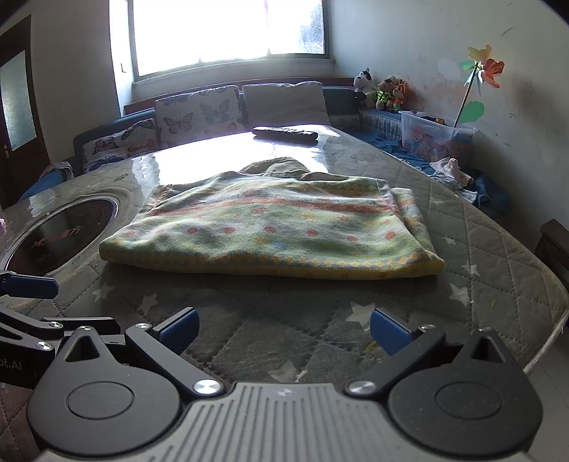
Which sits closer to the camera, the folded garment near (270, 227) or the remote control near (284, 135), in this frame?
folded garment
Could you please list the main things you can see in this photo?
There is a folded cloth, a table with a quilted grey cover, a dark handheld object, cushions, a plastic bin, soft toys, a pinwheel, a window, a door and a black gripper.
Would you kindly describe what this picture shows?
A black gripper with blue pads faces a folded green, yellow and reddish cloth on a grey covered table, in a room with a cushioned seat beneath a bright window.
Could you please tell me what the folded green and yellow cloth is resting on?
The folded cloth is on the table with the grey quilted cover.
